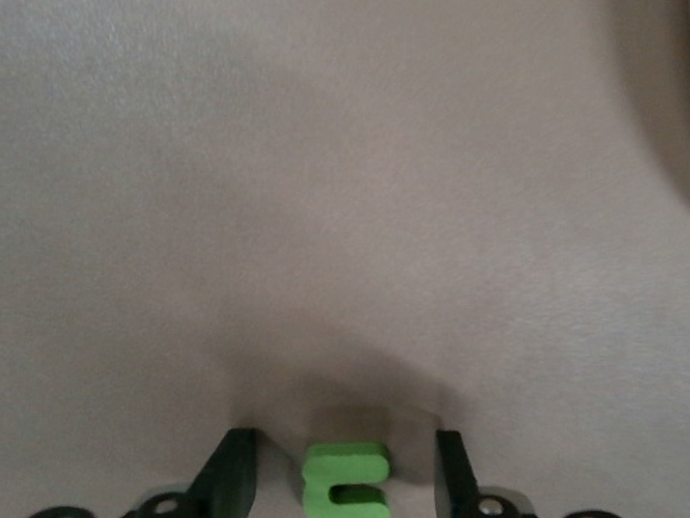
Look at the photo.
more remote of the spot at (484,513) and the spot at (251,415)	spot at (251,415)
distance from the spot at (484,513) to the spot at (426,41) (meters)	0.12
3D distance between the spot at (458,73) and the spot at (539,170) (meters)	0.03
